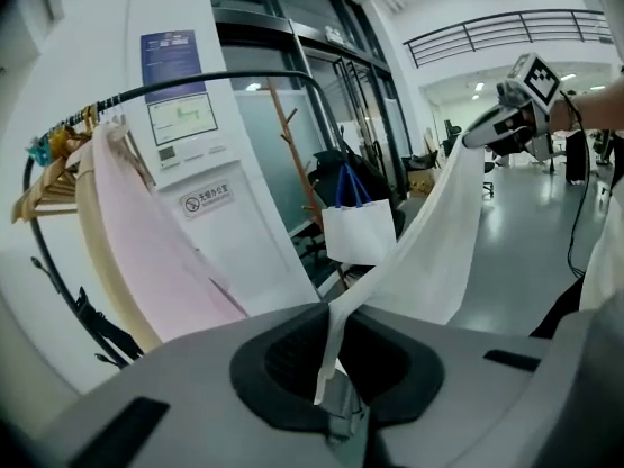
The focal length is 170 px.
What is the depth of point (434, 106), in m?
3.637
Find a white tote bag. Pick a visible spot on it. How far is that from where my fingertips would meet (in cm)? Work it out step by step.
Where the fingertips would meet: at (343, 297), depth ≈ 11.0 cm
White tote bag: at (360, 235), depth ≈ 72.3 cm
Forward = object depth - fingertip depth = 72.3 - 11.0 = 61.3 cm
Right of the fingertips ≈ 11.5 cm
Down from the fingertips ≈ 1.5 cm
Total distance = √(forward² + right² + down²) = √(61.3² + 11.5² + 1.5²) = 62.4 cm
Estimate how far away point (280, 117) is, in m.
0.800
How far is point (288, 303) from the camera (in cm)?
102.5
